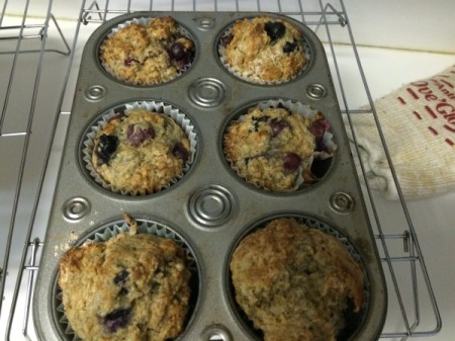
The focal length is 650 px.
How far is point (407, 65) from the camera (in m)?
0.55
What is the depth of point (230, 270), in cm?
34.7
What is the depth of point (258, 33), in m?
0.42
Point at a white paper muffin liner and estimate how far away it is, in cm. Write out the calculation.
Position in the image: (126, 109)
Edges: (81, 157), (192, 124)
Size in the image = sqrt((192 - 81)**2 + (157 - 124)**2) = 116 px
True size ~ 7.1 cm
Depth = focal length * true size / size in the image = 650 * 7.1 / 116 = 39.8 cm
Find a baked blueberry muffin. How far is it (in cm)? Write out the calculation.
Position in the image: (125, 288)
Edges: (62, 289), (189, 287)
Size in the image = sqrt((189 - 62)**2 + (289 - 287)**2) = 127 px
True size ~ 6.5 cm
Depth = focal length * true size / size in the image = 650 * 6.5 / 127 = 33.3 cm
